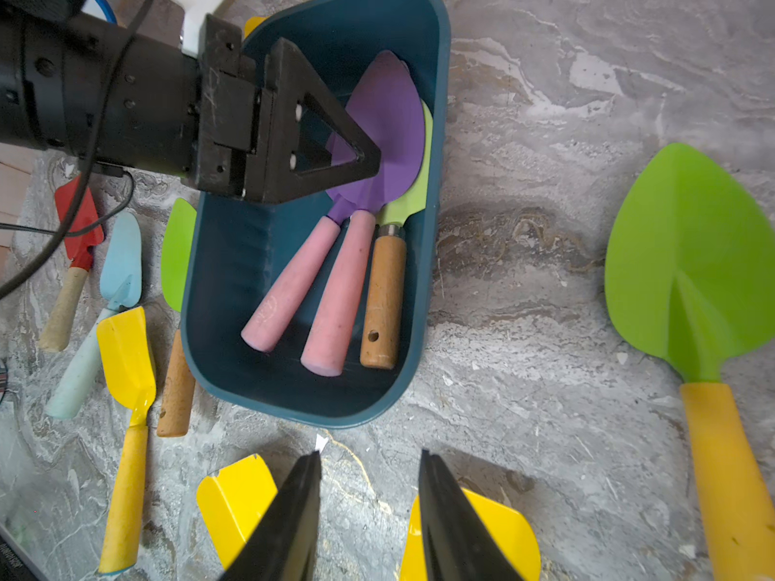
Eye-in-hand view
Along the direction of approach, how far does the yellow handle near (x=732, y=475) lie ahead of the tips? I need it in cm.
The yellow handle near (x=732, y=475): 3.1 centimeters.
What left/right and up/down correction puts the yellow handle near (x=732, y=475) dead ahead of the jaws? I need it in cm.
Go 15.5 centimeters to the right and 4.3 centimeters down.
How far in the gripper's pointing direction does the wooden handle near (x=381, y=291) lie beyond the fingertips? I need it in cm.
I'd say 12.0 centimeters.
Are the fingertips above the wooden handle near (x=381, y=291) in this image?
No.
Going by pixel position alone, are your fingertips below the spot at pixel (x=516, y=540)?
No.
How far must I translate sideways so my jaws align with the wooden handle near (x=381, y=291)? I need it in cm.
It comes to 0.4 centimeters to the right.
